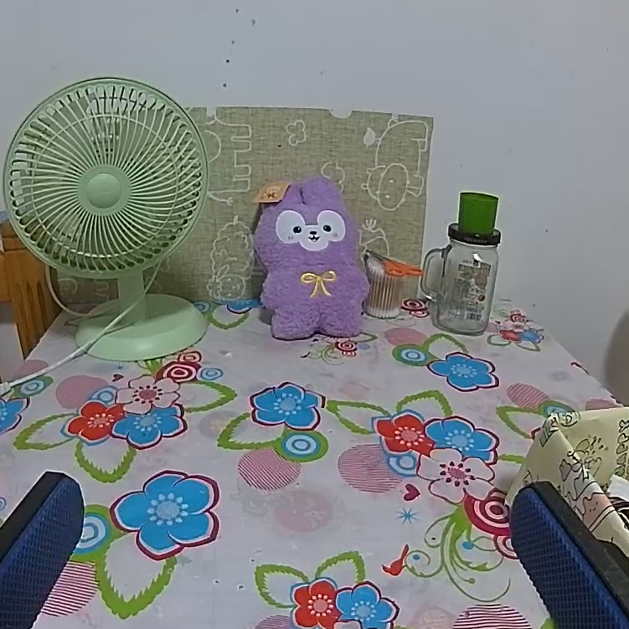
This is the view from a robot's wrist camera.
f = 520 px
### Which way do you tap the green desk fan, left or right in this view, to close the gap between it and the purple plush rabbit?
Right

### If the green desk fan and the purple plush rabbit were accidentally swapped, on which side of the green desk fan would the purple plush rabbit then be, right or left?
Left

